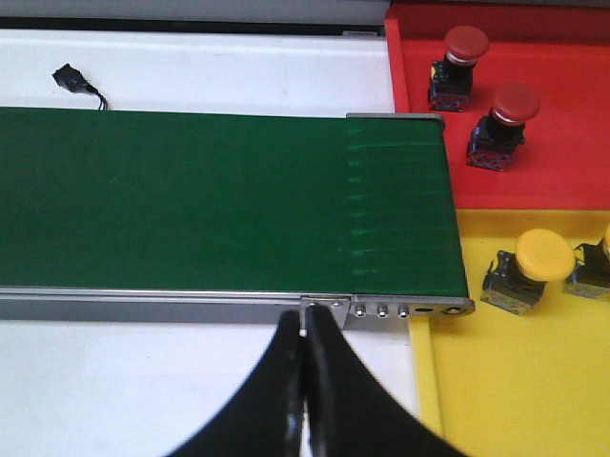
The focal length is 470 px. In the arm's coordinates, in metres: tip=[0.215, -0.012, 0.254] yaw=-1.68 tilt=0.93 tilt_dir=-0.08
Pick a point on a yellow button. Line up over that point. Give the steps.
Yellow button: at (543, 252)
Going straight down, the gripper lands at: (326, 455)
Offset right in the image ~ 0.146 m
Offset up in the image ~ 0.106 m
Image right, in the arm's axes = (cos(yaw), sin(yaw)) = (cos(-1.68), sin(-1.68)) = (-0.109, -0.994)
Image up, in the arm's axes = (-sin(yaw), cos(yaw)) = (0.994, -0.109)
Move = offset right * image right + offset up * image up = 0.146 * (-0.109, -0.994) + 0.106 * (0.994, -0.109) = (0.089, -0.157) m
New position = tip + move = (0.215, -0.012) + (0.089, -0.157) = (0.304, -0.169) m
Distance to move = sqrt(0.089**2 + (-0.157)**2) = 0.180 m
Lined up before the move (within 0.02 m)? 0.180 >= 0.02, so no
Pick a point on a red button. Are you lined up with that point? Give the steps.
Red button: at (467, 42)
Going straight down, the gripper lands at: (326, 455)
Offset right in the image ~ 0.136 m
Offset up in the image ~ 0.303 m
Image right, in the arm's axes = (cos(yaw), sin(yaw)) = (cos(-1.68), sin(-1.68)) = (-0.109, -0.994)
Image up, in the arm's axes = (-sin(yaw), cos(yaw)) = (0.994, -0.109)
Move = offset right * image right + offset up * image up = 0.136 * (-0.109, -0.994) + 0.303 * (0.994, -0.109) = (0.286, -0.168) m
New position = tip + move = (0.215, -0.012) + (0.286, -0.168) = (0.501, -0.180) m
Distance to move = sqrt(0.286**2 + (-0.168)**2) = 0.332 m
Lined up (within 0.02 m)? 0.332 >= 0.02, so no
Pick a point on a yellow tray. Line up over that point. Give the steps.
Yellow tray: at (511, 385)
Going straight down, the gripper lands at: (326, 455)
Offset right in the image ~ 0.134 m
Offset up in the image ~ 0.042 m
Image right, in the arm's axes = (cos(yaw), sin(yaw)) = (cos(-1.68), sin(-1.68)) = (-0.109, -0.994)
Image up, in the arm's axes = (-sin(yaw), cos(yaw)) = (0.994, -0.109)
Move = offset right * image right + offset up * image up = 0.134 * (-0.109, -0.994) + 0.042 * (0.994, -0.109) = (0.027, -0.138) m
New position = tip + move = (0.215, -0.012) + (0.027, -0.138) = (0.242, -0.150) m
Distance to move = sqrt(0.027**2 + (-0.138)**2) = 0.141 m
Lined up before the move (within 0.02 m)? 0.141 >= 0.02, so no
